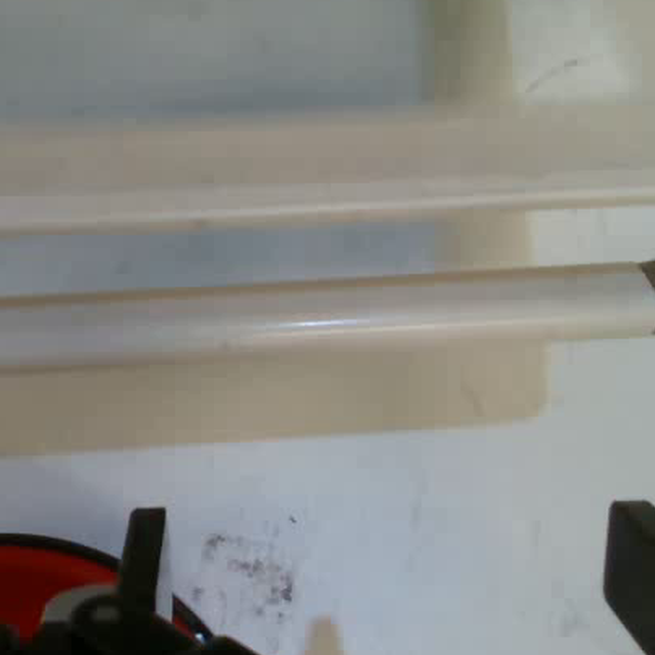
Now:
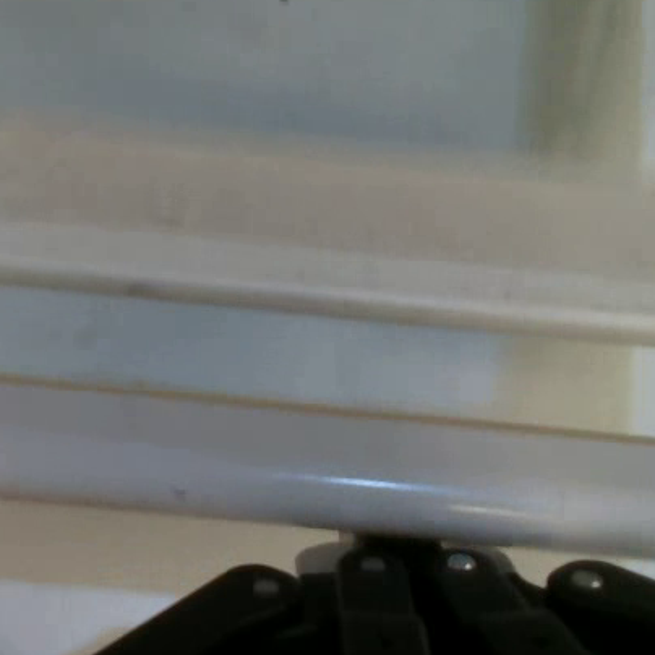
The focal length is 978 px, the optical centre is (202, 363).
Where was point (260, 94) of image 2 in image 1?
[216, 51]
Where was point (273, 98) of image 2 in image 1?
[226, 52]
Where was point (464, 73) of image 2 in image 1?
[371, 13]
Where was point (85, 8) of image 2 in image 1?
[66, 1]
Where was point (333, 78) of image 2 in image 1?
[271, 31]
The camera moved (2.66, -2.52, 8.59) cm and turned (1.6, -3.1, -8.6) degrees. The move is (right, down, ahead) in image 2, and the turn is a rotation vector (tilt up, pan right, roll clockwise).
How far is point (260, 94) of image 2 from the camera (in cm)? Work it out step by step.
Match in image 1: (216, 51)
Lens distortion: small
Corrected for the turn = (216, 51) rotated by (-1.6, 3.1, 8.6) degrees = (313, 89)
Parallax in x = 313 - 260 = 53 px
Pixels from centre = 313 - 202 = 111 px
Depth = (focal length × move right - pixels from centre × move ahead) / parallax = (978 × 2.66 - 111 × 8.59) / 53 = (2601.48 - 953.49) / 53 = 1647.99 / 53 = 31.1 cm
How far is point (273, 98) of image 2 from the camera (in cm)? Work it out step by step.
Match in image 1: (226, 52)
Lens distortion: small
Corrected for the turn = (226, 52) rotated by (-1.6, 3.1, 8.6) degrees = (323, 92)
Parallax in x = 323 - 273 = 50 px
Pixels from centre = 323 - 202 = 121 px
Depth = (focal length × move right - pixels from centre × move ahead) / parallax = (978 × 2.66 - 121 × 8.59) / 50 = (2601.48 - 1039.39) / 50 = 1562.09 / 50 = 31.2 cm
